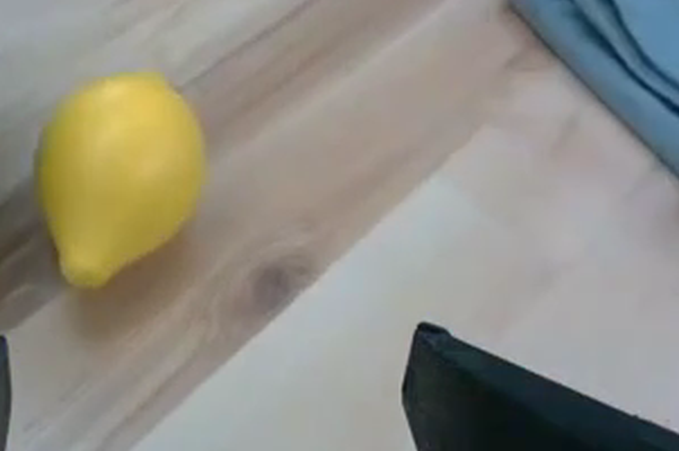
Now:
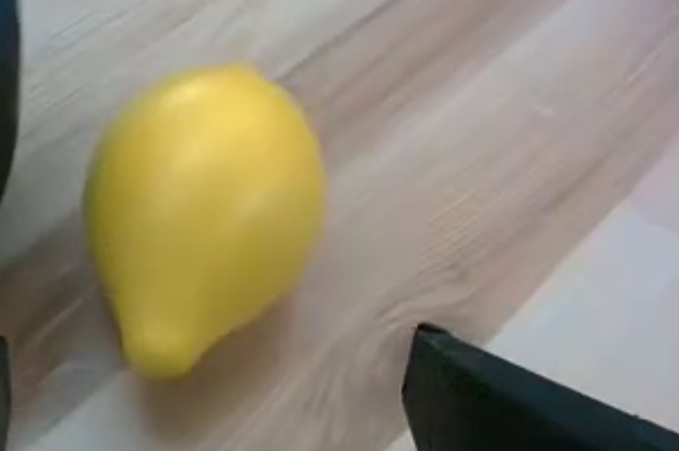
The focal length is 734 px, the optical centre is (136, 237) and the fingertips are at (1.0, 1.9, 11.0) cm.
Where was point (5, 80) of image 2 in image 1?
out of view
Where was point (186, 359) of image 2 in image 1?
[101, 278]
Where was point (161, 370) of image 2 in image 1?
[84, 285]
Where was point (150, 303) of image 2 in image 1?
[77, 239]
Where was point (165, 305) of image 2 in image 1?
[88, 241]
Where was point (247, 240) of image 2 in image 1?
[145, 194]
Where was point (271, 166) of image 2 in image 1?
[164, 144]
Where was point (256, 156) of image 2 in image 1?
[154, 137]
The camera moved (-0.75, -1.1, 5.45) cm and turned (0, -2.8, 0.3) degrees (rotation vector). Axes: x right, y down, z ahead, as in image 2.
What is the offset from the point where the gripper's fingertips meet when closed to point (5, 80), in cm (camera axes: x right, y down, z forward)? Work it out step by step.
In image 1: out of view, so can't triangulate
Depth ≈ 12.0 cm
Right of the camera = (x - centre x) * depth / focal length = (5 - 136) * 12.0 / 734 = -2.1 cm
Down from the camera = (y - centre y) * depth / focal length = (80 - 237) * 12.0 / 734 = -2.6 cm
Offset = (right, down, depth) - fingertips = (-2.1, -2.6, 12.0) - (1.0, 1.9, 11.0) = (-3.1, -4.5, 1.0) cm
If I closed now, would that point be between the fingertips? no
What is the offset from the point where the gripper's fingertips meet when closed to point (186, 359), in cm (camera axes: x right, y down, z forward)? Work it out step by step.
In image 1: (101, 278)
Lens distortion: small
Corrected for the turn = (101, 278) rotated by (0, 2.8, -0.3) degrees = (137, 278)
Disparity in y = 278 - 359 = -81 px
Pixels from centre = 278 - 237 = 41 px
Depth = (focal length * move down - pixels from centre * move ahead) / disparity = (734 * (-1.1) - 41 * 5.45) / (-81) = (-807.4 - 223.45) / (-81) = -1030.85 / (-81) = 12.7 cm
Right of the camera = (x - centre x) * depth / focal length = (186 - 136) * 12.7 / 734 = 0.9 cm
Down from the camera = (y - centre y) * depth / focal length = (359 - 237) * 12.7 / 734 = 2.1 cm
Offset = (right, down, depth) - fingertips = (0.9, 2.1, 12.7) - (1.0, 1.9, 11.0) = (-0.1, 0.2, 1.7) cm
If I closed now, would that point be between the fingertips? no
